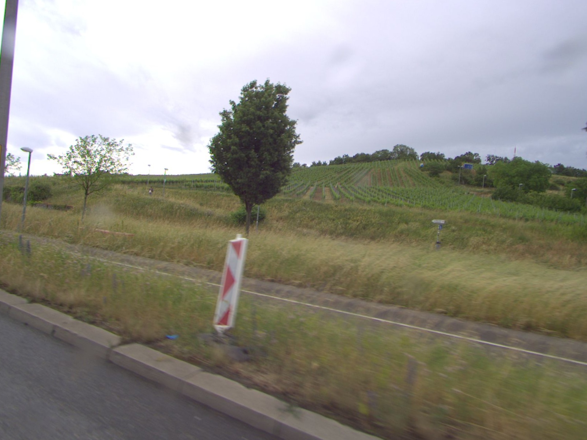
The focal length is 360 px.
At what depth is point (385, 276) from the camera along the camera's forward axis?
10.4 metres

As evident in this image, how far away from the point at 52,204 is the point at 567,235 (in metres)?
54.1

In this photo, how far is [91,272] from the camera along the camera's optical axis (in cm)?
620

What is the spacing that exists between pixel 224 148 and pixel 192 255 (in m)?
4.59

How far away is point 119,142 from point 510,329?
71.5ft

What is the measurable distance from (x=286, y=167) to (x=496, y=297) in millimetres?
9879

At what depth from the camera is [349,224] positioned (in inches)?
1402

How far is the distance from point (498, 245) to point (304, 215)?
18.5 m

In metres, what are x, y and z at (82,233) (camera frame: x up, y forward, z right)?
(-0.56, 15.50, -9.01)

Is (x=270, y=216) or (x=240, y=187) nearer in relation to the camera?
(x=240, y=187)

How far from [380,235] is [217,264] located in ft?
76.3

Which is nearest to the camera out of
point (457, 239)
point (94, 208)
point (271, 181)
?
point (271, 181)

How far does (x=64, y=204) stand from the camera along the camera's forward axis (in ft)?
136

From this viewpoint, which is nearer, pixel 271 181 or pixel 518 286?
pixel 518 286

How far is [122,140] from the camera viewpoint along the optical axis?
22.1 meters

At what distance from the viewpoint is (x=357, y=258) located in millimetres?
11327

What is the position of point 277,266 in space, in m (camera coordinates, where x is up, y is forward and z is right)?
(-1.38, 11.22, -0.51)

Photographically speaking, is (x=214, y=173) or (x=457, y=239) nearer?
(x=214, y=173)

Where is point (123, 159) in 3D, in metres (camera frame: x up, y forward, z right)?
(3.71, 23.26, -10.85)

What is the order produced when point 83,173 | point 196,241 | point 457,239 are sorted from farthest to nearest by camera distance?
1. point 457,239
2. point 83,173
3. point 196,241

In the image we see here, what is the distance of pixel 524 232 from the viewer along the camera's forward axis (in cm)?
3183

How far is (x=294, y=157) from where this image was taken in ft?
54.9

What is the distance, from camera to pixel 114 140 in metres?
22.2
